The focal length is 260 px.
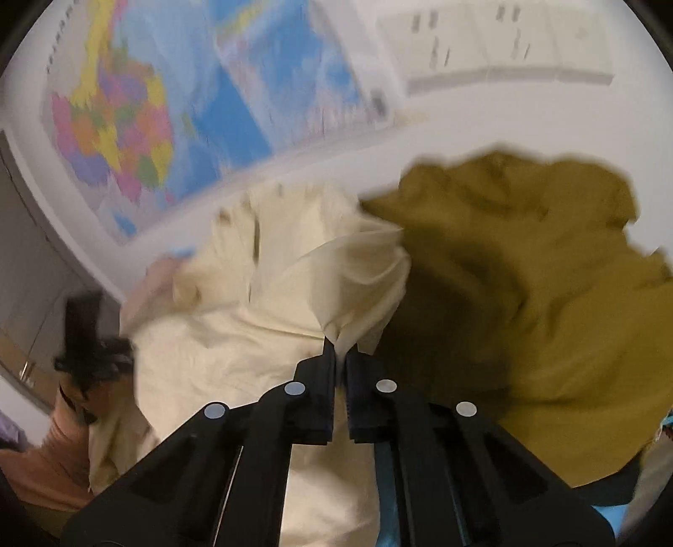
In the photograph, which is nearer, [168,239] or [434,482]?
[434,482]

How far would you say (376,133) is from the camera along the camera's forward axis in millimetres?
262

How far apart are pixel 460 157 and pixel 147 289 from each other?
67.5cm

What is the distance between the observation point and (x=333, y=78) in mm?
221

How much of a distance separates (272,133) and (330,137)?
2.99 inches

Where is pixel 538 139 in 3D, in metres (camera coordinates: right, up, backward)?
(0.219, 0.143, -0.192)

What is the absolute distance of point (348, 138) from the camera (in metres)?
0.28

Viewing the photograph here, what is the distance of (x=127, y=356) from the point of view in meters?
0.23

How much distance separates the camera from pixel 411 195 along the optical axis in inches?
9.48

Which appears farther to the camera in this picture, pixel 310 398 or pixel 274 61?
pixel 274 61

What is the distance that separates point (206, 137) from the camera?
0.31 metres

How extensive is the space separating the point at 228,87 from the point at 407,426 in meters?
0.36

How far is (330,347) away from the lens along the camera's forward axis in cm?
10.5

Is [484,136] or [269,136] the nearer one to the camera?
[484,136]

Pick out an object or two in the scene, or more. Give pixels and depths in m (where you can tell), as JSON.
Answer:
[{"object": "wall map", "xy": [147, 105], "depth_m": 0.278}, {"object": "olive-green garment", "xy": [526, 295]}]

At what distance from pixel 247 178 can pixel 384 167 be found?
0.669 feet

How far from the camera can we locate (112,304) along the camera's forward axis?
110.1 cm

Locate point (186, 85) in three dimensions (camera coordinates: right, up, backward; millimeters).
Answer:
(-206, 256, -247)
